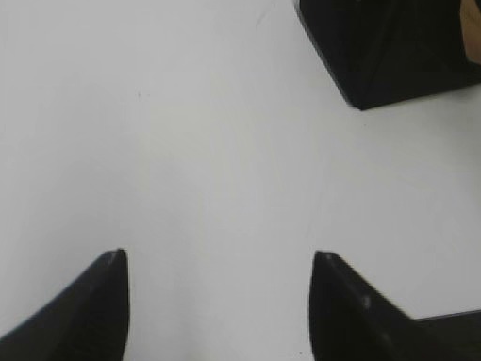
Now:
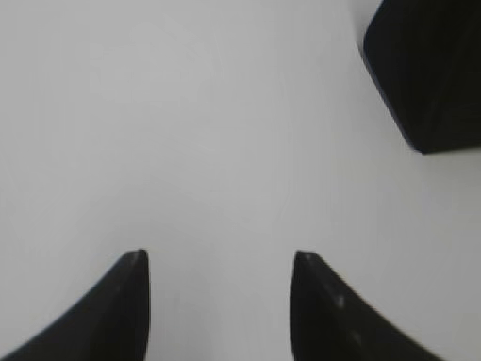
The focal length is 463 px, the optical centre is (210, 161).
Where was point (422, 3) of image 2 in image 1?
out of view
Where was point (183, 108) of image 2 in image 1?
[126, 84]
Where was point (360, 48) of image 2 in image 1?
[297, 10]
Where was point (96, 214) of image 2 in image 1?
[49, 203]
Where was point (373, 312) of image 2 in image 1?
on the gripper
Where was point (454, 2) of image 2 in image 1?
out of view
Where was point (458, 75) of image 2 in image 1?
[390, 36]
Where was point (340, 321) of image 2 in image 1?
on the gripper
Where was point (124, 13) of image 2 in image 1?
out of view
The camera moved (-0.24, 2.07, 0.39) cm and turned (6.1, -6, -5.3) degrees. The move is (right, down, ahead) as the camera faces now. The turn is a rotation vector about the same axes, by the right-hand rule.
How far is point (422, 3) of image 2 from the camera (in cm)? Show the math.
Match in image 1: out of view, so can't triangulate
Depth by eye ≈ 39.5 cm
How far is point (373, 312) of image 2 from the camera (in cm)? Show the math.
Match in image 1: it moves with the camera, so can't triangulate
Depth by eye ≈ 8.7 cm
